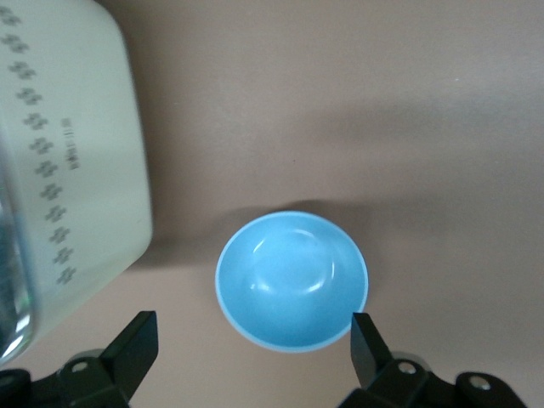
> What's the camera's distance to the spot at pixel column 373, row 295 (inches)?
13 in.
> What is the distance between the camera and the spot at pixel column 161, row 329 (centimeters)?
36 cm.
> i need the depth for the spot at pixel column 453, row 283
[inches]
13 in.
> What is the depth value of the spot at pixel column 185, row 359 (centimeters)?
37 cm.
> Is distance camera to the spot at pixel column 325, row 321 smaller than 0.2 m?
No.
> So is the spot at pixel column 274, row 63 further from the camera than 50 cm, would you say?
No.
